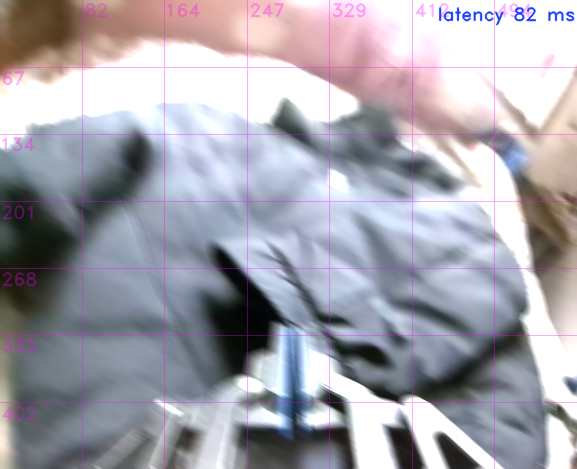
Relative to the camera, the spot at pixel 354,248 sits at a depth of 0.200 metres.
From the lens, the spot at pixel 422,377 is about 0.135 metres away.
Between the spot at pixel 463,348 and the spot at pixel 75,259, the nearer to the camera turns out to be the spot at pixel 75,259.
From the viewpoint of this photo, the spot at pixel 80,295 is 0.102 metres away.
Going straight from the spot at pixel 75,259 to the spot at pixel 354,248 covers 0.192 metres.
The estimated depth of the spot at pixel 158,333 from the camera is 0.121 metres.
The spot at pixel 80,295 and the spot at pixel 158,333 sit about 0.049 metres from each other.
